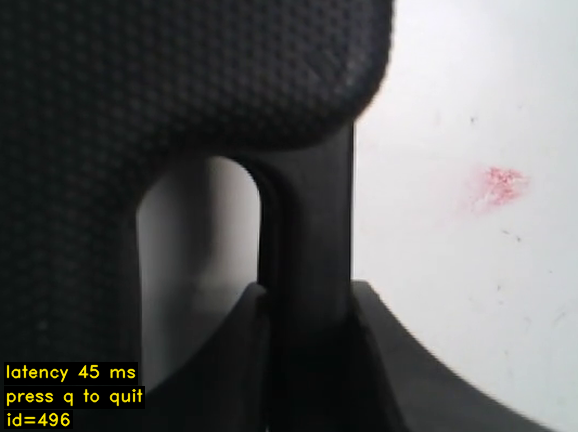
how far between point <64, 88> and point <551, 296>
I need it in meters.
0.159m

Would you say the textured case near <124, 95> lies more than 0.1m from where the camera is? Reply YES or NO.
NO

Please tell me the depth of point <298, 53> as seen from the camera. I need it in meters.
0.068m

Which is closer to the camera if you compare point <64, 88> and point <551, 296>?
Point <64, 88>

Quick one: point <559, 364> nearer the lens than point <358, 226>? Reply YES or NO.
NO

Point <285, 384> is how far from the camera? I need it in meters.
0.102m

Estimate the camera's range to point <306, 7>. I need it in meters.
0.068m

